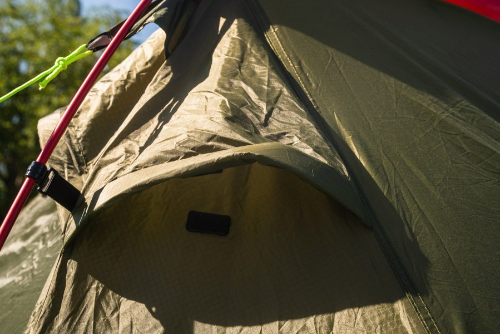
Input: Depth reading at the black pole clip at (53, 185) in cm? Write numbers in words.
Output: fifty-five centimetres
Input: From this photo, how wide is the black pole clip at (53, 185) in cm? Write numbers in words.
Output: two centimetres
